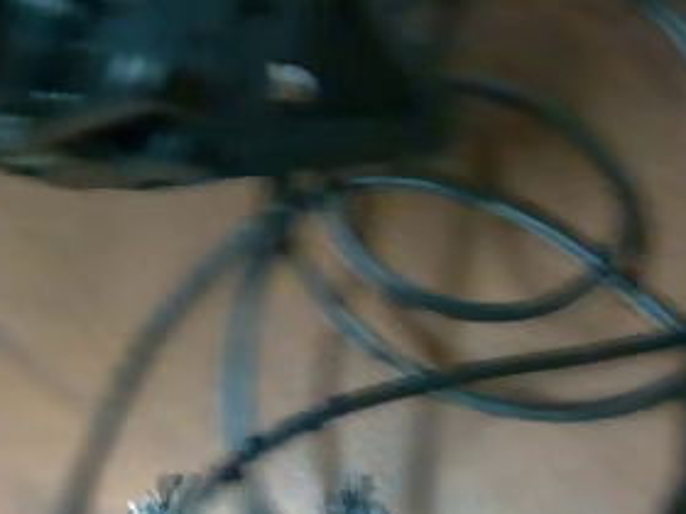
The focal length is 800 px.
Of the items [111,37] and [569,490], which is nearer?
[111,37]

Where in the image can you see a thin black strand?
(491,373)

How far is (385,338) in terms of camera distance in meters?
0.226

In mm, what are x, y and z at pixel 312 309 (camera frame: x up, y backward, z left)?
(-16, -238, 10)

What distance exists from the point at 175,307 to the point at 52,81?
0.147m

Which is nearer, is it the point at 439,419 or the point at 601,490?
the point at 601,490

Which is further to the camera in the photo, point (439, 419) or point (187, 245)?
point (187, 245)

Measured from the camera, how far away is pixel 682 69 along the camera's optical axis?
226 mm

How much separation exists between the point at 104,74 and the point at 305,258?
0.454ft

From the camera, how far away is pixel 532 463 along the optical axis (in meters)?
0.199

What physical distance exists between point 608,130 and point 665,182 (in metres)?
0.021

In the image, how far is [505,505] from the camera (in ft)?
0.647

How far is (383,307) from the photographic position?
230 millimetres

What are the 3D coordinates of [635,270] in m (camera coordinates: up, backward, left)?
(-0.004, -0.209, -0.072)

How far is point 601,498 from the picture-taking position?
7.51 inches

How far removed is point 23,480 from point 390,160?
16.7cm

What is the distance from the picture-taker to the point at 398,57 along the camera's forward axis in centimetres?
17.7

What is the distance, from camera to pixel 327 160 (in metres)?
0.166
